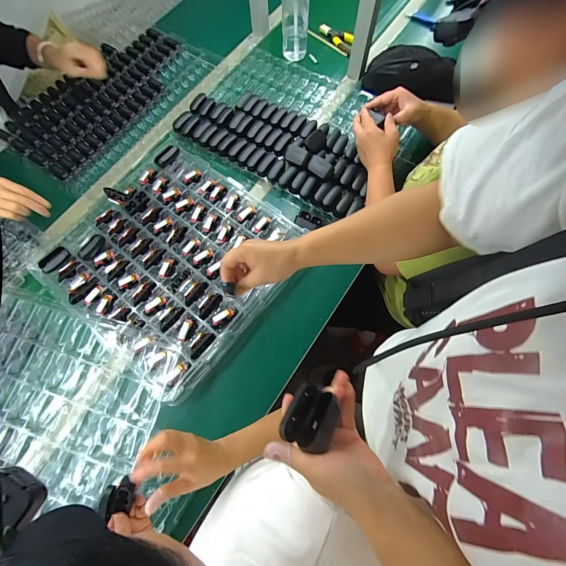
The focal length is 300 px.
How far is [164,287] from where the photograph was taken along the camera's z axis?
2.066 feet

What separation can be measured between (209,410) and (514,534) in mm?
506

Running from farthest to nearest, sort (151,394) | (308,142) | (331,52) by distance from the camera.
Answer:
1. (331,52)
2. (308,142)
3. (151,394)

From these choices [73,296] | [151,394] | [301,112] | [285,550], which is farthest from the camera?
[301,112]

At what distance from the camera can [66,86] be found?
0.861 metres

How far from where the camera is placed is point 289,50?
3.096 feet

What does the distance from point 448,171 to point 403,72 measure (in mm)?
665

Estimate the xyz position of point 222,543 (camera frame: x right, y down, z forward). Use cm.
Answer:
(-7.3, 31.4, 34.8)

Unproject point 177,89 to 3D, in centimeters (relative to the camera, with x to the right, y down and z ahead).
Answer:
(-31.1, -56.4, 88.8)

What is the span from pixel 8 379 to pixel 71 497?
0.253 metres

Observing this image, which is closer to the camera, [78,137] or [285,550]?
[285,550]

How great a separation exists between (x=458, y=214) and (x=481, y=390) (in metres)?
0.195

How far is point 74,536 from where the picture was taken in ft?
0.688

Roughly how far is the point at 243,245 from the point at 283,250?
5.7 centimetres

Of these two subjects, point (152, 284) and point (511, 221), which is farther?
point (152, 284)

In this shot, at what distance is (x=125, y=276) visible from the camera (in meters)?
0.639

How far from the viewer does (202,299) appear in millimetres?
621

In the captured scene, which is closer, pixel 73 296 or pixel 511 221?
pixel 511 221

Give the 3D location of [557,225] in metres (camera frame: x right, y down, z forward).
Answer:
(0.210, -0.043, 0.237)

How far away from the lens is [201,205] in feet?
2.346

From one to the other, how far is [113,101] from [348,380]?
3.179ft

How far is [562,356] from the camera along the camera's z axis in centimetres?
18.0

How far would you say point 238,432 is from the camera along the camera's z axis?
0.489 meters
